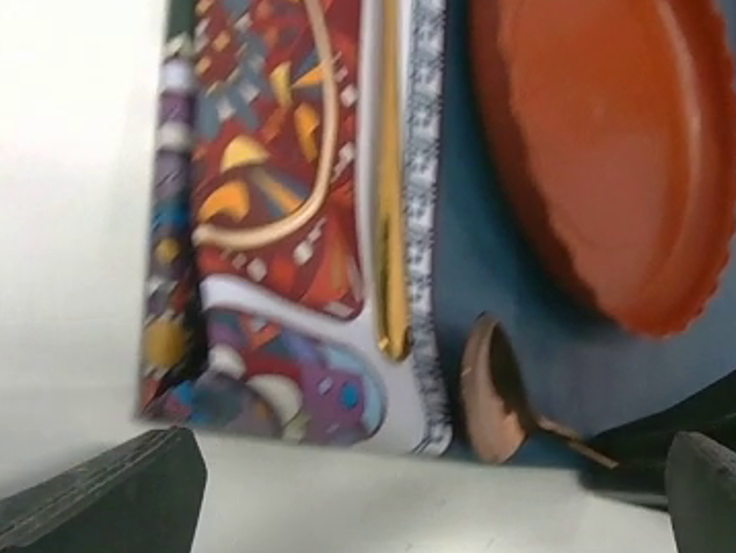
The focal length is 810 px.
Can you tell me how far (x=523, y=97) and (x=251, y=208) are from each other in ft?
0.416

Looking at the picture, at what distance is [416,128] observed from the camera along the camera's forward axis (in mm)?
230

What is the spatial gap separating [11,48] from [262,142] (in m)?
0.050

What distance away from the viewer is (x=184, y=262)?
170 millimetres

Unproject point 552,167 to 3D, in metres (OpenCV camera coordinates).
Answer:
(0.063, -0.037, 0.275)

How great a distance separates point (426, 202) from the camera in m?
0.229

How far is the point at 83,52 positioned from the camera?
0.170 meters

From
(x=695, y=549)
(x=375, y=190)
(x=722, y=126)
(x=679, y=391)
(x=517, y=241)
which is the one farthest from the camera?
(x=722, y=126)

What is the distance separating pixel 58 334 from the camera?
158 millimetres

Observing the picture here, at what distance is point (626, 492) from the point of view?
26.2 cm

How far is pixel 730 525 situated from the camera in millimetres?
108

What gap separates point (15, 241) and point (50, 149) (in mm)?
20

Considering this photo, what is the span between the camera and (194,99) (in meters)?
0.176

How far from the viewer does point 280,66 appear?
0.195 m

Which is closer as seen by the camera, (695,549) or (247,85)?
(695,549)

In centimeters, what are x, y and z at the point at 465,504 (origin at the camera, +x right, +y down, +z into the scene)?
(2.9, 6.7, 23.0)

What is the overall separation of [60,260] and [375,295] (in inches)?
2.88

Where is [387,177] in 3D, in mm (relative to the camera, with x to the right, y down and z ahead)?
(6, -26, 217)

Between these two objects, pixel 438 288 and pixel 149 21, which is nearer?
pixel 149 21

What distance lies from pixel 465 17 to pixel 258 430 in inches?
5.81

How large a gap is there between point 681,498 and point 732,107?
0.858 ft

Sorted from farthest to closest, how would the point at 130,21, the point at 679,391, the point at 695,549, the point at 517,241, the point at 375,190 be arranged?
the point at 679,391 → the point at 517,241 → the point at 375,190 → the point at 130,21 → the point at 695,549

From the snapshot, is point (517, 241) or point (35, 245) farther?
point (517, 241)
